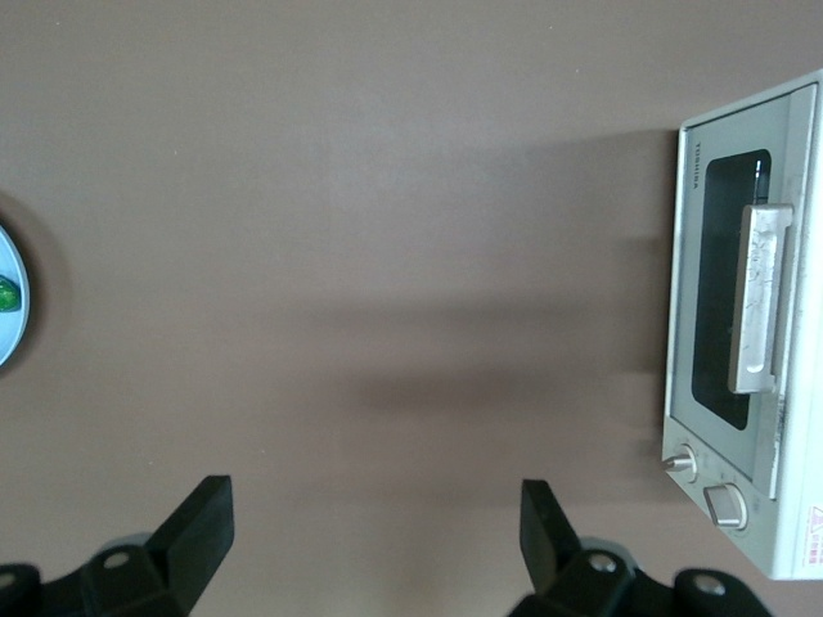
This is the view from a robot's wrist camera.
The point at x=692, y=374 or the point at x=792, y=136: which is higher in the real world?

the point at x=792, y=136

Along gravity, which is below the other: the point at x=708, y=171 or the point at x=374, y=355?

the point at x=374, y=355

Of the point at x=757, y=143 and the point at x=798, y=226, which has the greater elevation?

the point at x=798, y=226

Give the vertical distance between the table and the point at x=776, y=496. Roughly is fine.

203 mm

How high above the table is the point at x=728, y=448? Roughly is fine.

139 mm

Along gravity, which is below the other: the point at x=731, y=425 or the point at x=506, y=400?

the point at x=506, y=400

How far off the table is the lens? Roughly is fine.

532 mm

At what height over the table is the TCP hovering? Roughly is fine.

389 mm

